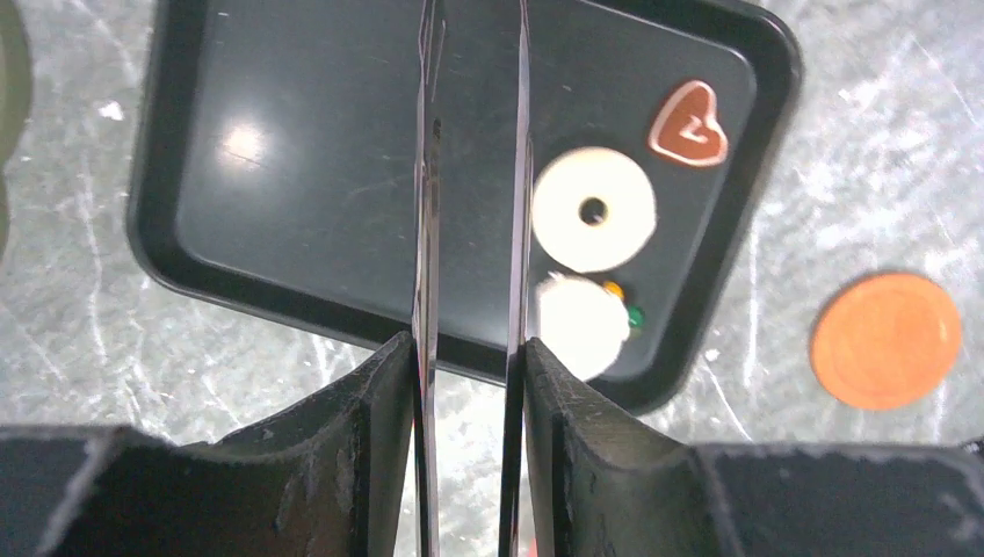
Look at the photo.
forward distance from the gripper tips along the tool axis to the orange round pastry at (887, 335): 9 centimetres
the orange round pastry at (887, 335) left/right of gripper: right
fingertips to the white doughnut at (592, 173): 16 centimetres
